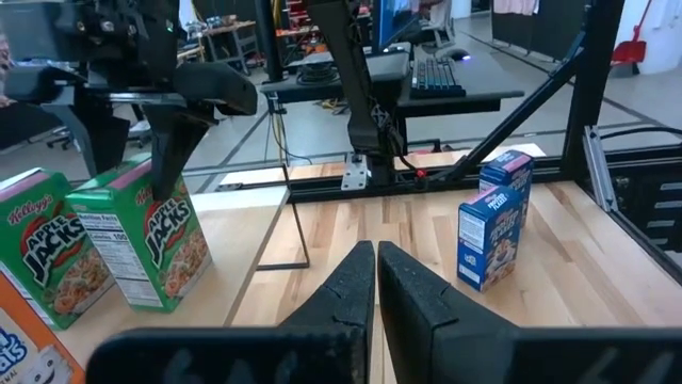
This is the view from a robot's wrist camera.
Report the longest visible dimension of the blue box at (488, 230). No need to be exact.
136 millimetres

Okay, and how long is the green cereal box at (145, 234)? No need to be exact.
124 millimetres

whats closer to the camera the blue box at (488, 230) or the green cereal box at (145, 234)
the green cereal box

